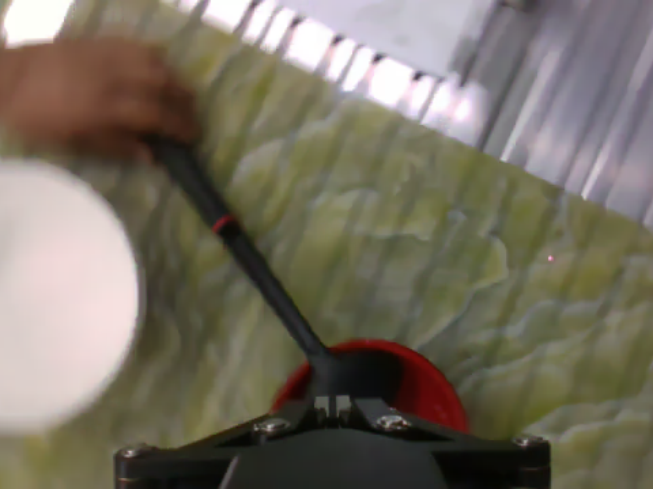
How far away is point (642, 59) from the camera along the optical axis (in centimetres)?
55.8

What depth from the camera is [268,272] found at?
49.7 cm

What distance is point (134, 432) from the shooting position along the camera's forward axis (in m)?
0.539

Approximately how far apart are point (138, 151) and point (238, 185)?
91mm

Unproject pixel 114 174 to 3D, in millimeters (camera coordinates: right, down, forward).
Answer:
(-194, -64, 572)

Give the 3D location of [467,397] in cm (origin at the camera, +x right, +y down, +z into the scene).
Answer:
(12.1, 13.2, 52.9)

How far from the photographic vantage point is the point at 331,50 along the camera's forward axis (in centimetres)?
57.4

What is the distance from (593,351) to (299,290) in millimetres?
261

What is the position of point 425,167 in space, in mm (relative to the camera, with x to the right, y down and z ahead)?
(90, -70, 556)

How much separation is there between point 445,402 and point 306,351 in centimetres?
10.8

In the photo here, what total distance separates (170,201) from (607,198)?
1.291ft

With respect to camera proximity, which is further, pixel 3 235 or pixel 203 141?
pixel 203 141

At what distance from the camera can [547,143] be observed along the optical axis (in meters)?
0.553

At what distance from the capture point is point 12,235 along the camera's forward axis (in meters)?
0.516

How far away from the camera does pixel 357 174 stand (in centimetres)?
55.9

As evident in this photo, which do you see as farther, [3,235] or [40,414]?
[3,235]

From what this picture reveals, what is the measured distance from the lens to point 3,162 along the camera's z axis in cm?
58.0

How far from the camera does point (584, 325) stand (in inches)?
20.90

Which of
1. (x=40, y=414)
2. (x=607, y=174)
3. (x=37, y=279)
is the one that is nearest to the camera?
(x=40, y=414)

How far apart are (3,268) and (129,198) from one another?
0.117m

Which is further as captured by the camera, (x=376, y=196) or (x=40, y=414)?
(x=376, y=196)

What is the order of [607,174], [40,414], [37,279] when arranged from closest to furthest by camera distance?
[40,414] < [37,279] < [607,174]

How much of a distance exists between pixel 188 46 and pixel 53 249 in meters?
0.222
